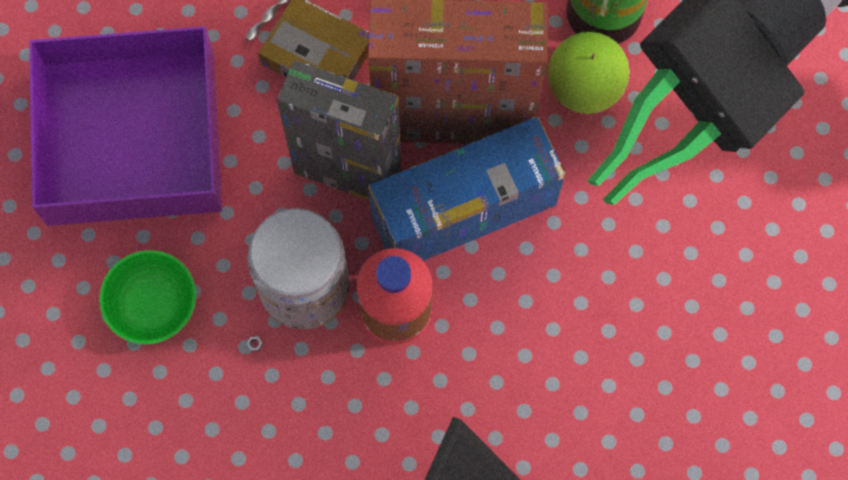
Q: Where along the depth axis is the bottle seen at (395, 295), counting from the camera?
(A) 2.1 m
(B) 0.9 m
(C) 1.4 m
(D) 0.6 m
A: (C)
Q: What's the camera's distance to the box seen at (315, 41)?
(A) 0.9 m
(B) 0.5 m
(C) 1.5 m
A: (C)
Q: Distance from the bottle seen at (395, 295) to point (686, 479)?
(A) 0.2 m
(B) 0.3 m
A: (B)
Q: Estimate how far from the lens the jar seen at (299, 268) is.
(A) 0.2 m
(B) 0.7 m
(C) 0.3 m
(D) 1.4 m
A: (D)
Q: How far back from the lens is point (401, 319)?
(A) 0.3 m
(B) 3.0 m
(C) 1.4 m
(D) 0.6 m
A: (C)
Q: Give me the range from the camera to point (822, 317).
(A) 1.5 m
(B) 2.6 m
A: (A)
